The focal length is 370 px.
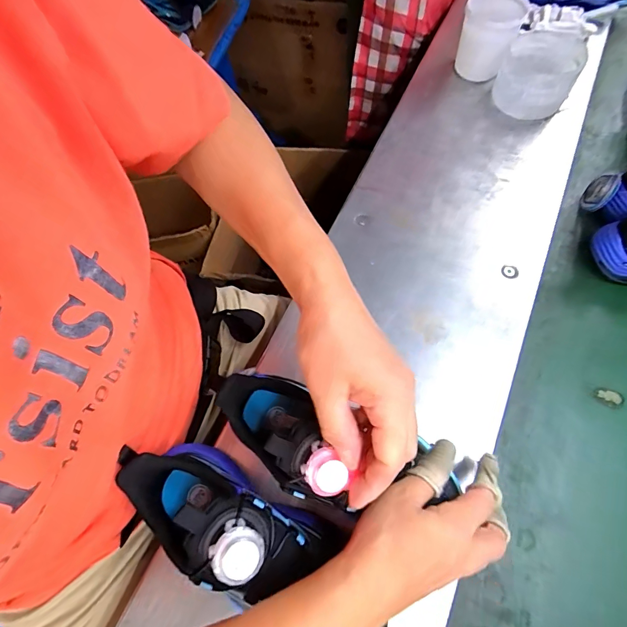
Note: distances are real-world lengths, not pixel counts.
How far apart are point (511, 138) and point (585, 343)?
28.3cm

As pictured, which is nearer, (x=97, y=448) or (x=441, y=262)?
(x=97, y=448)

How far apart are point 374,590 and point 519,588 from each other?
187mm

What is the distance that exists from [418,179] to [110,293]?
1.320 ft

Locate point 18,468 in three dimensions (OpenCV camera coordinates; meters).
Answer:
(-0.127, 0.067, 0.158)

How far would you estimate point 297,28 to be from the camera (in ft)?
3.354

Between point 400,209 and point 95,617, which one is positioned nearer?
point 95,617

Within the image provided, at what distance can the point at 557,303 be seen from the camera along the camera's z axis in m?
0.418

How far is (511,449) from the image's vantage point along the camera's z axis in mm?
356

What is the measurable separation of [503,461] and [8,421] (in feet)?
1.239

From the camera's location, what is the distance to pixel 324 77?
1.075 m

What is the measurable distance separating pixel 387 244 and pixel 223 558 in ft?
1.140

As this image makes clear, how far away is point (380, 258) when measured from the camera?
1.414ft

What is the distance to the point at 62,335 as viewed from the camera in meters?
0.171

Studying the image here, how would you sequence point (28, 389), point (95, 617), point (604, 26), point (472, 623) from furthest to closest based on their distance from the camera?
point (604, 26) → point (95, 617) → point (472, 623) → point (28, 389)

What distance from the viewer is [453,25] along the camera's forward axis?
57.6cm

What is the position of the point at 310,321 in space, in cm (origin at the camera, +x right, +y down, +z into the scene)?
(-0.2, 0.5, 22.0)

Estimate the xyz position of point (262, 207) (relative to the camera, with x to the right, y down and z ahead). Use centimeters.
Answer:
(-3.5, -7.2, 25.1)

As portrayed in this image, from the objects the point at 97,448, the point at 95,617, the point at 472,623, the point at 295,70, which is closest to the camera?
the point at 97,448

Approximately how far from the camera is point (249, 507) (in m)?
0.249

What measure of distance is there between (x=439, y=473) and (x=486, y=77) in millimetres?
546

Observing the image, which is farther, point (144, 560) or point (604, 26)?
point (604, 26)

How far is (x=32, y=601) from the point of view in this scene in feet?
1.072
